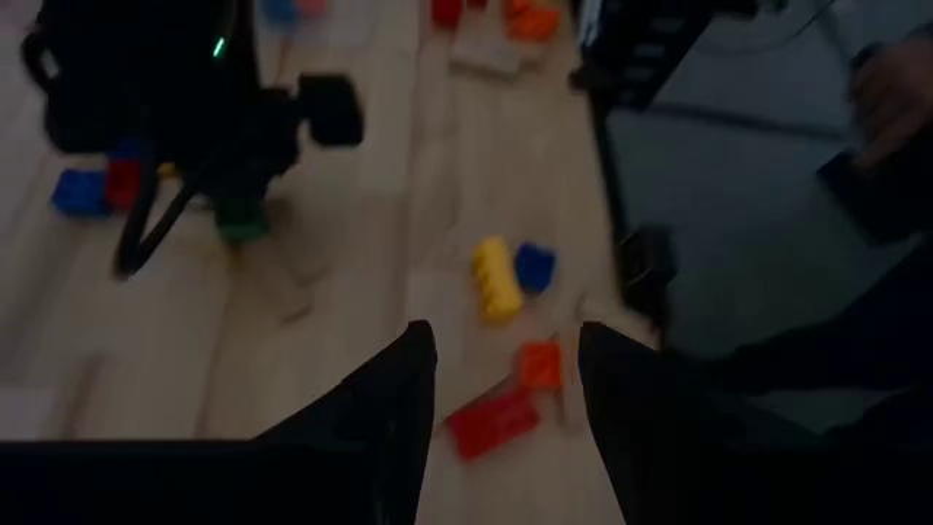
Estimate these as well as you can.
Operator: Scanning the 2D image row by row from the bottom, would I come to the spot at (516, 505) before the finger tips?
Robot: Yes.
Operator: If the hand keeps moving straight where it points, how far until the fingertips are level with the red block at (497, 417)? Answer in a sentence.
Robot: Looking down the gripper's axis, the fingertips are behind the red block at (497, 417) by 190 mm.
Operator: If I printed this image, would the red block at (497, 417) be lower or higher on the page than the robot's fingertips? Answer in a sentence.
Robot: The red block at (497, 417) is lower in the image.
